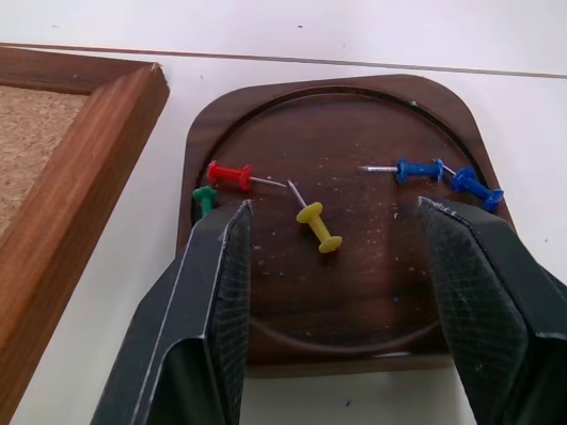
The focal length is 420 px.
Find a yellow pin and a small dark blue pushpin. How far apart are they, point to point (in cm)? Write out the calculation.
Yellow pin: at (309, 215), depth ≈ 12.1 cm
Small dark blue pushpin: at (466, 179), depth ≈ 12.6 cm
Offset across the image ≈ 4.9 cm
Depth offset = 12.6 − 12.1 = 0.5 cm
Total distance = √(offset across the image² + depth offset²) = √(4.9² + 0.5²) = 4.9 cm
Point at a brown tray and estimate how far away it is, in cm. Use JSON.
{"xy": [330, 313], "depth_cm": 10.7}
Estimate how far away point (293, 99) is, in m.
0.153
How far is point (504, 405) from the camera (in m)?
0.064
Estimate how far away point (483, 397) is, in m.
0.069
